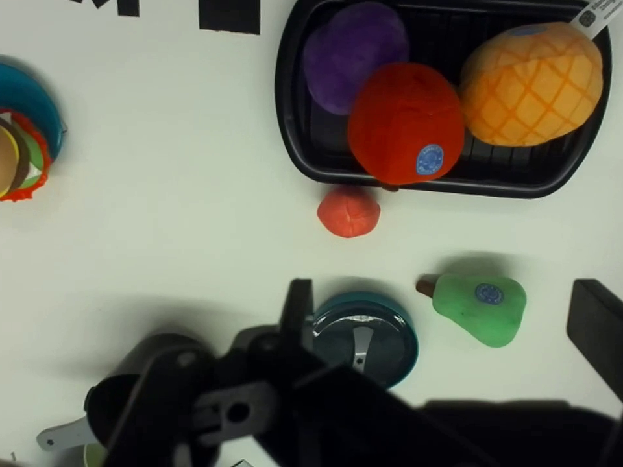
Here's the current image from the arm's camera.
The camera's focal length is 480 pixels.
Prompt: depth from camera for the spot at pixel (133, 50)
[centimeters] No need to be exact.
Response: Maybe 41 cm.

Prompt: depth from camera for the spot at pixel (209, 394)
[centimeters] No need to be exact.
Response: About 11 cm from the camera.

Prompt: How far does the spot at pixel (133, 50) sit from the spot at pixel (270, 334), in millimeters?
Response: Around 370 mm, point to point.

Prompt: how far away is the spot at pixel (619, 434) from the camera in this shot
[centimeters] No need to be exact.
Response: Roughly 7 cm.

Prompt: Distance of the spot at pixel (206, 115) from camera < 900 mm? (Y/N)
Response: Y.

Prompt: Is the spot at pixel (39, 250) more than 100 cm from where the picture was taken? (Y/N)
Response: N.

